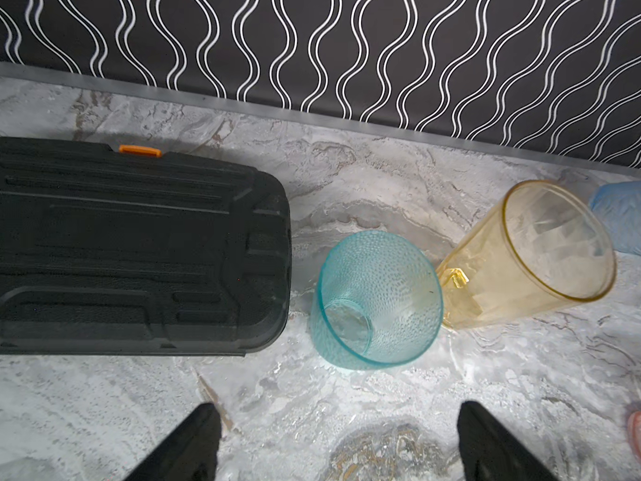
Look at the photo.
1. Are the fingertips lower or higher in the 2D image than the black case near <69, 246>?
Lower
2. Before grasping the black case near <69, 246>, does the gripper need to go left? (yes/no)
Yes
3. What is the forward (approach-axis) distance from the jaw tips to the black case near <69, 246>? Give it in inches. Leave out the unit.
4.8
